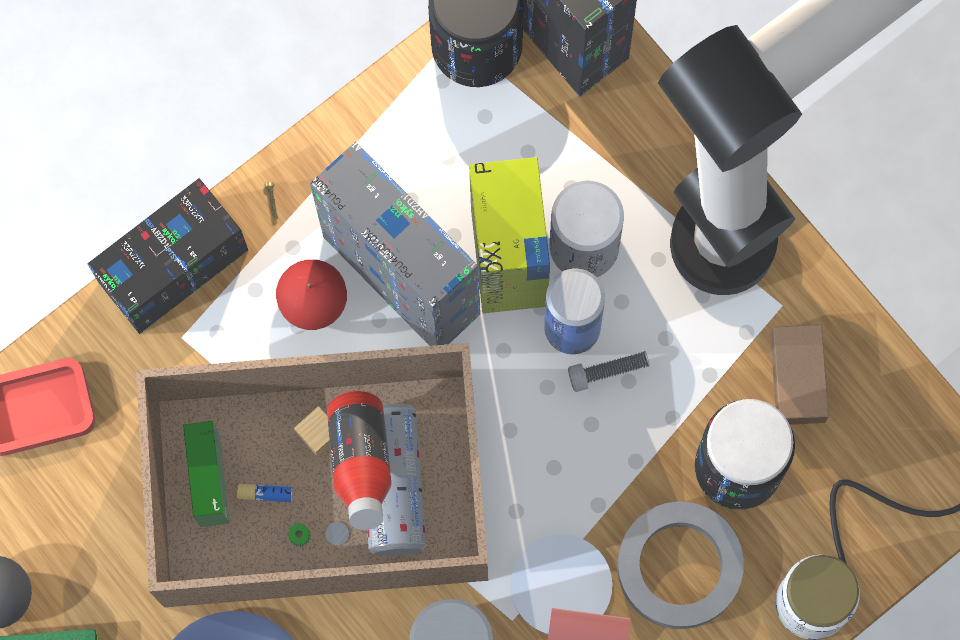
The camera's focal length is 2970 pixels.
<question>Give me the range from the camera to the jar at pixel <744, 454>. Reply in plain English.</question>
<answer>I'd say 9 ft.</answer>
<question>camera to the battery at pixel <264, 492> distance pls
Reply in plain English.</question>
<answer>Its depth is about 9 ft.</answer>
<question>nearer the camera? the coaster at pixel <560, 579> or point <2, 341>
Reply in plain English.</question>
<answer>It looks like the coaster at pixel <560, 579> is nearer.</answer>
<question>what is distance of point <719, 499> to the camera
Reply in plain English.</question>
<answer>Maybe 9 ft.</answer>
